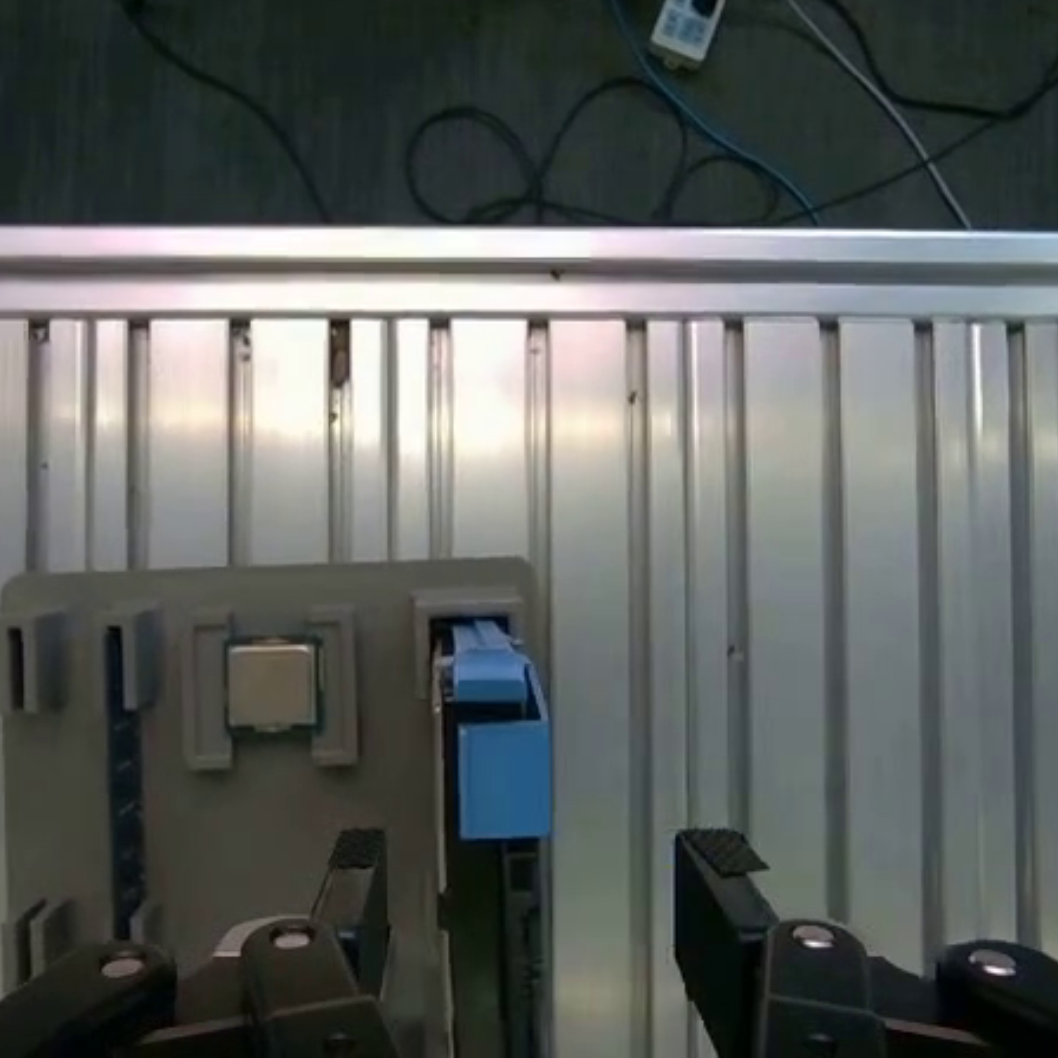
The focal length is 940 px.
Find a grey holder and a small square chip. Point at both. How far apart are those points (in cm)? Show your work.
Grey holder: at (192, 870), depth ≈ 35.8 cm
Small square chip: at (272, 683), depth ≈ 34.9 cm
Offset across the image ≈ 8.1 cm
Depth offset = 35.8 - 34.9 = 0.9 cm
Straight-line distance = √(offset across the image² + depth offset²) = √(8.1² + 0.9²) = 8.1 cm
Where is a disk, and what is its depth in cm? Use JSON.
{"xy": [492, 752], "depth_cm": 21.3}
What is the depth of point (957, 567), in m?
0.381
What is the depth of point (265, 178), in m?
1.216
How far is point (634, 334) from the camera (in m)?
0.387
